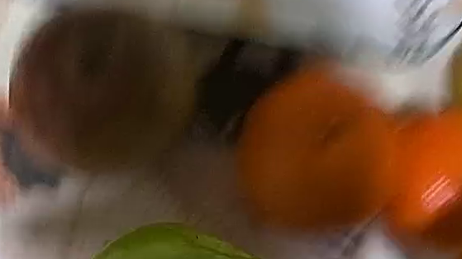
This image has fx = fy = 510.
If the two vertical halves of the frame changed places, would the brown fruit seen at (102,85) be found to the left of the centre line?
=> no
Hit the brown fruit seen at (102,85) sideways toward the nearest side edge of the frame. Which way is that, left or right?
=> left
